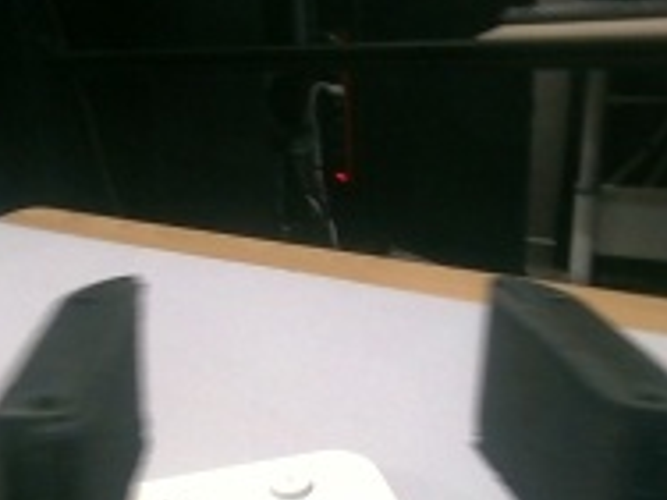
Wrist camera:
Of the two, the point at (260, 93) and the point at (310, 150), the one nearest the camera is the point at (260, 93).
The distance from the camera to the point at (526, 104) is 1.95 m.
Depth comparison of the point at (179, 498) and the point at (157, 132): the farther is the point at (157, 132).
